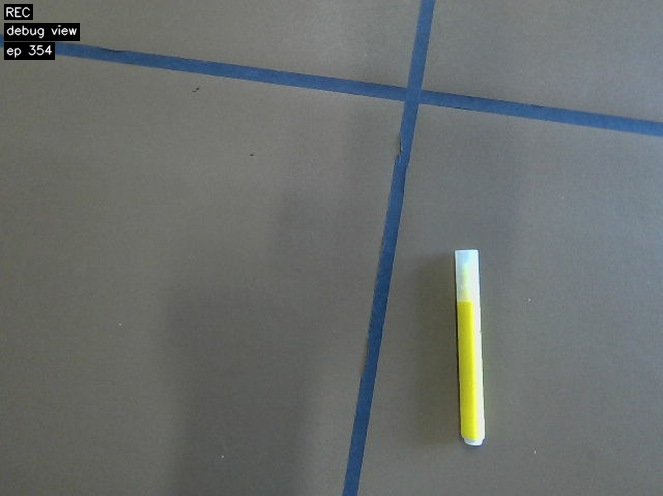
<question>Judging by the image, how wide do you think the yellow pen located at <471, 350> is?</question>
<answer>The yellow pen located at <471, 350>: about 1.7 cm.</answer>
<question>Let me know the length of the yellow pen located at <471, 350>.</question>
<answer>Somewhere around 13.4 cm.</answer>
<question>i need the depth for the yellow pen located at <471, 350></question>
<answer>Looks like 32.8 cm.</answer>
